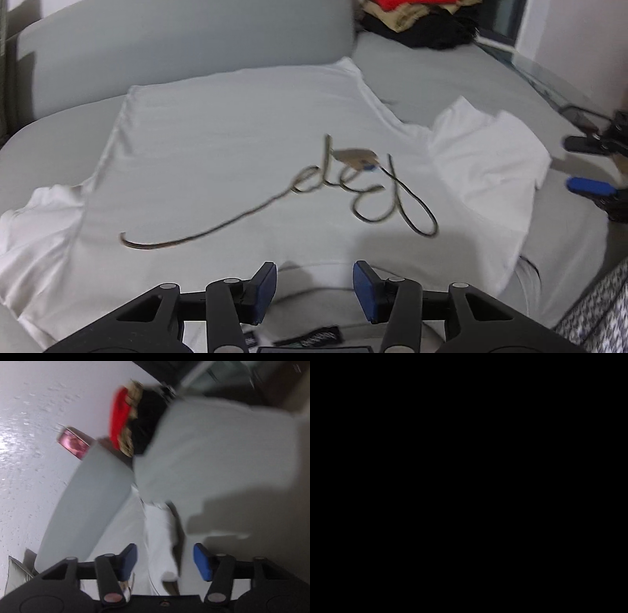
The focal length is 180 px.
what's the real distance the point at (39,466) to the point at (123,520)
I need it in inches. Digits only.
20.7
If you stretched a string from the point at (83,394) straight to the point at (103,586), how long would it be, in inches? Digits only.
30.3
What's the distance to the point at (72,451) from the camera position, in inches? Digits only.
27.6
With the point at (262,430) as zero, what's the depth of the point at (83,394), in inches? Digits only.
18.6
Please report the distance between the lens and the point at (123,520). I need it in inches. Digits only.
21.6
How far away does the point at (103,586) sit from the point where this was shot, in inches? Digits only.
2.4
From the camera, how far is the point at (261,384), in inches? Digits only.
12.9
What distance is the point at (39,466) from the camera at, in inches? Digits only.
28.0
